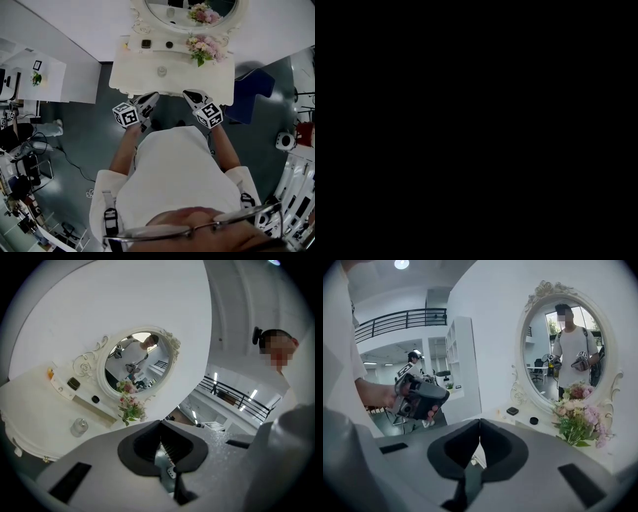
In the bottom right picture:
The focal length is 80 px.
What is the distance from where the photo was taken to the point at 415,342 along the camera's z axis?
239.0cm

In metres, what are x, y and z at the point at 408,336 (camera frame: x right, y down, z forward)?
(-2.462, -1.623, 1.977)

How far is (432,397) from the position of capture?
0.16 metres

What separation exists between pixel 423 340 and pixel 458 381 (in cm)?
214.8

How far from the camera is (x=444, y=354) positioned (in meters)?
3.92

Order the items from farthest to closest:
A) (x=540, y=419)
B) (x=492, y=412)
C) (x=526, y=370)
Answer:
(x=492, y=412), (x=526, y=370), (x=540, y=419)

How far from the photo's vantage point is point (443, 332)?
8.201ft

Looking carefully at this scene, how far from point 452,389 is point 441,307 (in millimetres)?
3594

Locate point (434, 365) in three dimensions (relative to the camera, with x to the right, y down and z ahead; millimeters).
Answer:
(-2427, -1073, 3990)

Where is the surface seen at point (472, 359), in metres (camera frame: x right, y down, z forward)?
(-0.114, -0.374, 1.098)

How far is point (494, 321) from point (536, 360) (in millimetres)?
507

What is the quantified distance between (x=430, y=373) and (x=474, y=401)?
7.345 feet

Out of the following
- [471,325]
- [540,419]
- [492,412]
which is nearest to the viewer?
[540,419]

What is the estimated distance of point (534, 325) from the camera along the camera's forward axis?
34.9 cm

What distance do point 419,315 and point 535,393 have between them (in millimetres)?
4079

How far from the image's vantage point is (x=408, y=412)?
16.6cm

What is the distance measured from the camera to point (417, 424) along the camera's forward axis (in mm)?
1676

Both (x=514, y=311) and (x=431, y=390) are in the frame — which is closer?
(x=431, y=390)

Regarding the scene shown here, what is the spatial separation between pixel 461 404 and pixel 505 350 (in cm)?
91.7

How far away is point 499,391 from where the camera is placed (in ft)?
2.66

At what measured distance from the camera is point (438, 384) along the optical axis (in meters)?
2.19

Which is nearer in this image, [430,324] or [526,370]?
[526,370]
